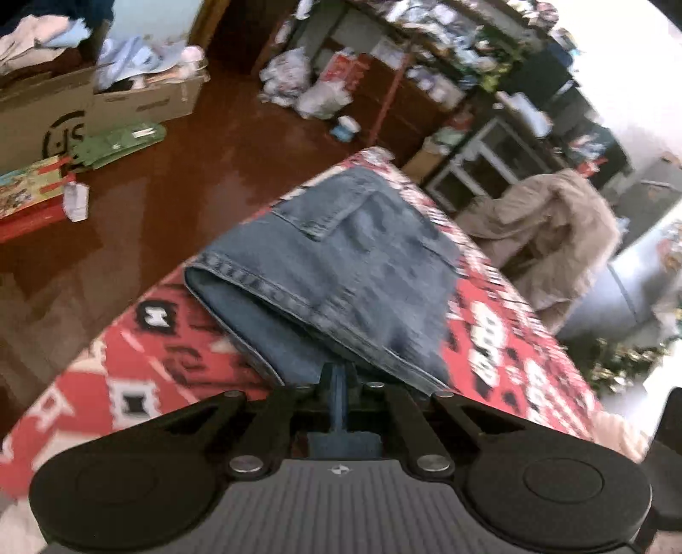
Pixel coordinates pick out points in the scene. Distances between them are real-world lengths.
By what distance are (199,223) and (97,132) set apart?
0.516m

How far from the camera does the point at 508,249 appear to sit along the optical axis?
1.110 meters

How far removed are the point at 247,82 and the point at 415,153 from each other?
105.8 centimetres

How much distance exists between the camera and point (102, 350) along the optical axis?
0.141m

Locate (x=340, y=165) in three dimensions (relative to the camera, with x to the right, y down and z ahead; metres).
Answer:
(0.000, -0.167, 0.381)

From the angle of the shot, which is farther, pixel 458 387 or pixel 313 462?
pixel 458 387

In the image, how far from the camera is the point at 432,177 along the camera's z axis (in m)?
1.485

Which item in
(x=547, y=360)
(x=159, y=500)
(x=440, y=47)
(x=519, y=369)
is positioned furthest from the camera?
(x=440, y=47)

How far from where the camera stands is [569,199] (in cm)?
84.8

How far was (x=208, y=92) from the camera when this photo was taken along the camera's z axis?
1233 millimetres

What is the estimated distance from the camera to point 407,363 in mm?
207

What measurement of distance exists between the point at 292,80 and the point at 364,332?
1.844 meters

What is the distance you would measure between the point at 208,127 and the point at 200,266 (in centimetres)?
124.0

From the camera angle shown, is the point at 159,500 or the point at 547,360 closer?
the point at 159,500

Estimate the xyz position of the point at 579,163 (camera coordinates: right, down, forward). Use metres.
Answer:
(1.220, -0.681, 1.172)

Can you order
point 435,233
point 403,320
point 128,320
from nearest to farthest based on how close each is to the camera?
1. point 128,320
2. point 403,320
3. point 435,233

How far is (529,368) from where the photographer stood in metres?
0.396

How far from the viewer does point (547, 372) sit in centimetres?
42.9

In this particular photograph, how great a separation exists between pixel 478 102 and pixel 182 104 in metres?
1.333

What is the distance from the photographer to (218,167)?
1020 mm

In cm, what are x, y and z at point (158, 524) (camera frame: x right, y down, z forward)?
(-3.1, 3.8, 3.6)

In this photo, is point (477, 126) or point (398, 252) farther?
point (477, 126)

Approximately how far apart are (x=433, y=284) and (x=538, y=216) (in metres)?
0.969
